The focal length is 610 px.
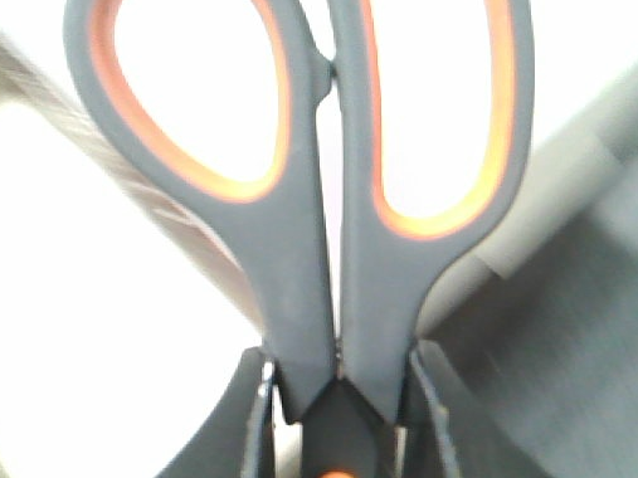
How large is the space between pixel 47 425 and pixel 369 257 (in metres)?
0.256

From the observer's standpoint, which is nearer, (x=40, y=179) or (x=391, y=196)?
(x=391, y=196)

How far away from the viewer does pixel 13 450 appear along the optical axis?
0.941 feet

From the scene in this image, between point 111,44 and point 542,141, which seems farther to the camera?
point 542,141

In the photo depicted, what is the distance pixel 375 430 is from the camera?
3.30 inches

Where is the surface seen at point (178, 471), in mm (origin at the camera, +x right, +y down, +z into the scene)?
(-16, 27, 72)

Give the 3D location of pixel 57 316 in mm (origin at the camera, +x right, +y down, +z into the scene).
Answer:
(-137, 40, 328)

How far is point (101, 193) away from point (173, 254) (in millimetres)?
66

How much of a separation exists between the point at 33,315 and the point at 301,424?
0.283m

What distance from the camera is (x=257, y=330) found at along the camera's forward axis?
32.4 centimetres

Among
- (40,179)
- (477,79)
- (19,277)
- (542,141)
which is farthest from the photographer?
(40,179)

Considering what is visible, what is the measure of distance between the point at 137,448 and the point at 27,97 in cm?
25.2

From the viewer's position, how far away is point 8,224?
1.185 ft

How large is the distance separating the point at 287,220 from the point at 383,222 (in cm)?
1.4

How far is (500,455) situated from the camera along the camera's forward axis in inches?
2.92

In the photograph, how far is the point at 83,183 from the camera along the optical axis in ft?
1.247

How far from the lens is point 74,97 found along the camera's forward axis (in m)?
0.282

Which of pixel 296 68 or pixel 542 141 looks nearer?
pixel 296 68

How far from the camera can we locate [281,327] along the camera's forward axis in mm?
97

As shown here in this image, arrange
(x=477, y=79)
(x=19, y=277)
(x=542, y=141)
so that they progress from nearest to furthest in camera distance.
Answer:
(x=542, y=141)
(x=477, y=79)
(x=19, y=277)

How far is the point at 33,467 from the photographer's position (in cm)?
28.4

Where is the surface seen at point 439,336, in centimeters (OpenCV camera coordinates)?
(5.4, 4.4, 27.7)
